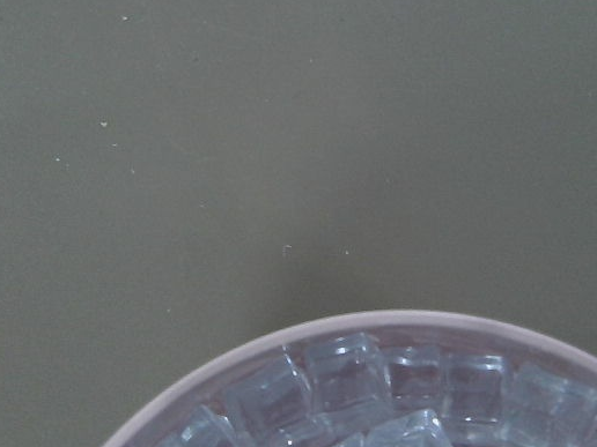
A ruler laid along the ice seen at (474, 380) would read about 27 mm.
The width across the ice seen at (474, 380) works out to 17 mm.
